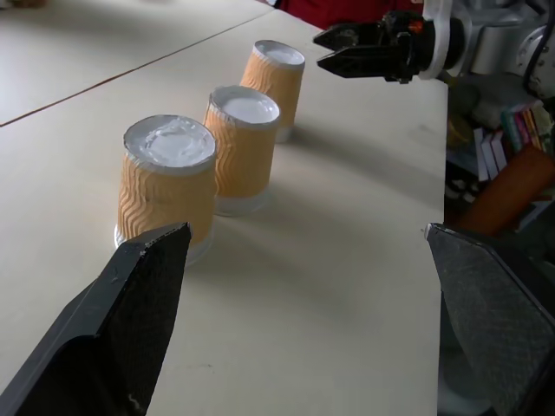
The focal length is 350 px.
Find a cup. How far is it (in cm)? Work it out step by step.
Location: (168, 182)
Edge pixels: (121, 184), (214, 193)
Span in pixels = √((214 - 121)² + (193 - 184)²) = 93 px
True span ≈ 5.6 cm
Distance = focal length × true span / span in pixels = 350 × 5.6 / 93 = 21.1 cm
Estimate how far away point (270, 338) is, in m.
0.224
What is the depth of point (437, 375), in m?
0.241
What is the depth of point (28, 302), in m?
0.196
